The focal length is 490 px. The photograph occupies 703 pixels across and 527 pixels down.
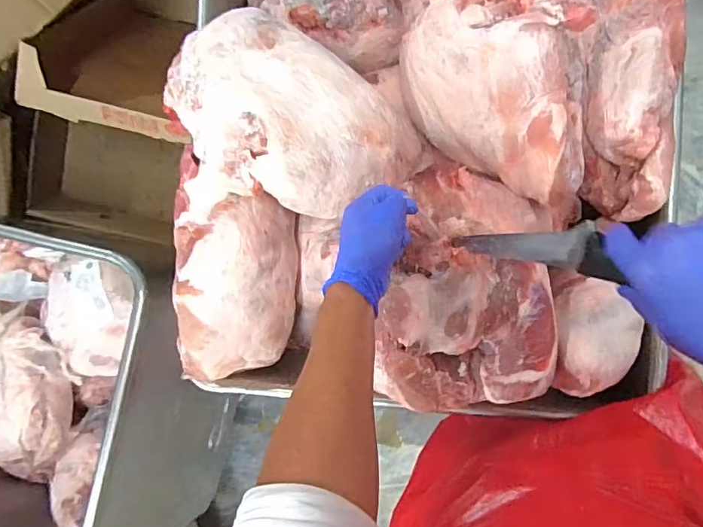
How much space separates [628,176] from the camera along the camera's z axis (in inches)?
22.68

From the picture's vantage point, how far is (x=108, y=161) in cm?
128.1

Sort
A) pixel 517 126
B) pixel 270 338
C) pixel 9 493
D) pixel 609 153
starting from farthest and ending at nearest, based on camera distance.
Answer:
1. pixel 9 493
2. pixel 270 338
3. pixel 609 153
4. pixel 517 126

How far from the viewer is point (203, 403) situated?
3.834ft

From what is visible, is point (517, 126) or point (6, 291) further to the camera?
point (6, 291)

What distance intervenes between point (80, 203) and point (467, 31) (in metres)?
1.13

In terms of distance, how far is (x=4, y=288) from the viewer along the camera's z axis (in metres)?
1.22

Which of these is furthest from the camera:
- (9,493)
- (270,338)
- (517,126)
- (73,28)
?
(9,493)

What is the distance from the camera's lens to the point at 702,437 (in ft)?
1.71

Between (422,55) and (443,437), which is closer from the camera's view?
(422,55)

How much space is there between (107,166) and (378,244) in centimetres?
103.3

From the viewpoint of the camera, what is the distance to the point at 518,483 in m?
0.43

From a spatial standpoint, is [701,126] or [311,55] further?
[701,126]

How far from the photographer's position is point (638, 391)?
22.85 inches

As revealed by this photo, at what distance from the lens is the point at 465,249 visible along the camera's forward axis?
537 millimetres

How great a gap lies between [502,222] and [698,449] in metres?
0.34

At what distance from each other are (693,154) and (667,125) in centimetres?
76.1

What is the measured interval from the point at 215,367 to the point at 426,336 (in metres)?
0.28

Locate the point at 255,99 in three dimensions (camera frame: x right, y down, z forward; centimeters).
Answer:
(-10.6, -18.5, 56.3)

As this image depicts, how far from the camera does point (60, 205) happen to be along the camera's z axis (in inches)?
50.44

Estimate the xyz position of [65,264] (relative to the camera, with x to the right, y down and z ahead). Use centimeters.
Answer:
(-63.1, 0.2, 117.4)

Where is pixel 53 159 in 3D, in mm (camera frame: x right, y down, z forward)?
(-704, -250, 1255)

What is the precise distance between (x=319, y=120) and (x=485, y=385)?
14.13 inches
